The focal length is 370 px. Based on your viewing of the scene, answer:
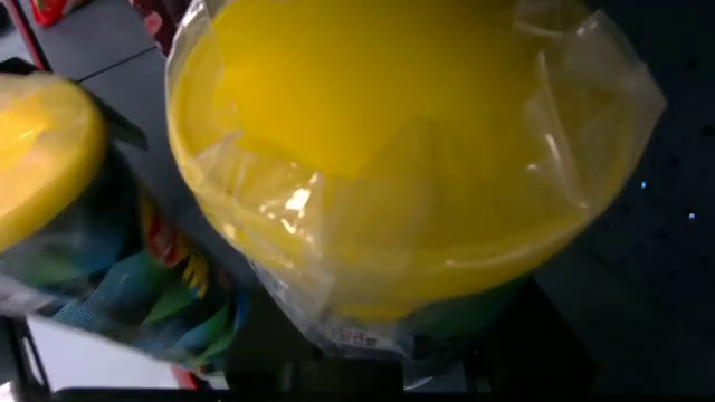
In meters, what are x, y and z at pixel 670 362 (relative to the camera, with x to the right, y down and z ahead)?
(0.207, 0.105, 0.241)

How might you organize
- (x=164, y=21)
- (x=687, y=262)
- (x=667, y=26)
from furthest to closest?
(x=164, y=21) > (x=687, y=262) > (x=667, y=26)

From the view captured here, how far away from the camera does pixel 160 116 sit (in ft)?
1.310

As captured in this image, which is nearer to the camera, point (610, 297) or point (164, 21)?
point (610, 297)

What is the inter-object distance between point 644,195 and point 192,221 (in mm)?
336

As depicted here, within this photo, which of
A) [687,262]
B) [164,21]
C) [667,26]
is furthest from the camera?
[164,21]

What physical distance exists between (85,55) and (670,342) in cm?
67.5

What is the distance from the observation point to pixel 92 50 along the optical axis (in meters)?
0.478

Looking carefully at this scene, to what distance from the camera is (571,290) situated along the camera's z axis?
0.269 metres

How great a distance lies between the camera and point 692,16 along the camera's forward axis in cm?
15.7

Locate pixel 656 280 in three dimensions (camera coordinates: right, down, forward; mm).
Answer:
(205, 53, 249)

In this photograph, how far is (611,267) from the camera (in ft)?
0.897

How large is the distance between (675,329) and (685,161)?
131 mm

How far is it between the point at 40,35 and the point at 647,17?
2.252ft

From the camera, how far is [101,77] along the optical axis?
0.445m

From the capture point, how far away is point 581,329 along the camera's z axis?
256 millimetres

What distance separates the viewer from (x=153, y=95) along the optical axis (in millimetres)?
420

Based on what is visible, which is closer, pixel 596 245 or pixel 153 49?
pixel 596 245

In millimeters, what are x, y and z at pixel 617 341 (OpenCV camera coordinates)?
(179, 95, 250)

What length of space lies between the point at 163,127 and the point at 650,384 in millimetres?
469

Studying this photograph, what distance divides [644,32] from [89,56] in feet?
1.901

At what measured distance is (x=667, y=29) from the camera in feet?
0.543
